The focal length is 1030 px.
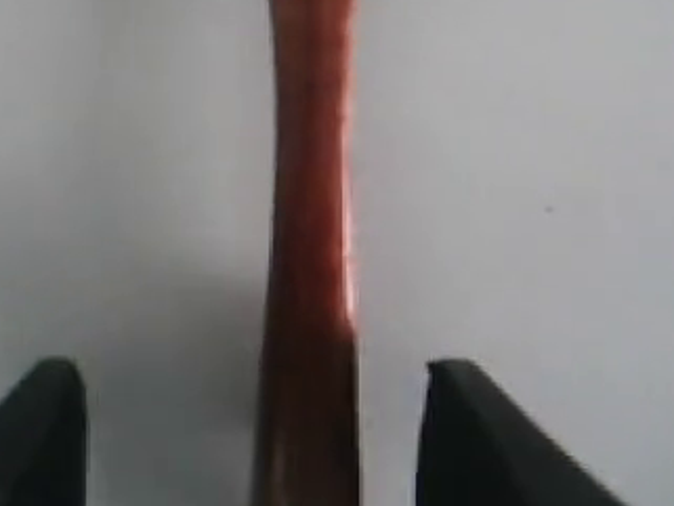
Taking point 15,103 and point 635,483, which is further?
point 635,483

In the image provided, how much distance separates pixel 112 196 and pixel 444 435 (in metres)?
0.048

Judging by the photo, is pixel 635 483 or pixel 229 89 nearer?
pixel 229 89

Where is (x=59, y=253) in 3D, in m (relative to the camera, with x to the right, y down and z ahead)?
(-0.034, 0.000, 0.127)

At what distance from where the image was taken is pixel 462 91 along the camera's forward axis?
127 mm

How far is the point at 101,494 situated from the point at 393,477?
0.126ft

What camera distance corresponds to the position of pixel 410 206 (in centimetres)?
13.0

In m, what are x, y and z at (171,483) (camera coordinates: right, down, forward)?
(-0.022, 0.030, 0.138)

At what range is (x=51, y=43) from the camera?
119mm

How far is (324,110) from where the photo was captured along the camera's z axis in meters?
0.118

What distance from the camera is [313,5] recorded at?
0.113m

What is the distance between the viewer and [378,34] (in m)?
0.123

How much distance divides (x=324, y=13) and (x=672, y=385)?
6.8 centimetres

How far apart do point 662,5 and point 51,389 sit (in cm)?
8.4

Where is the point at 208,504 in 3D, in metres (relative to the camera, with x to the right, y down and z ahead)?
(-0.017, 0.033, 0.140)

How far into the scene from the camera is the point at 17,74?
4.73 inches

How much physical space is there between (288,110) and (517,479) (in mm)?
48

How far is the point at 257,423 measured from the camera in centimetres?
12.7

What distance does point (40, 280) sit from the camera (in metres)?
0.128

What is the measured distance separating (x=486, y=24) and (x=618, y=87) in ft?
0.060

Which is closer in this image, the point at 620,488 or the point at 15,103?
the point at 15,103
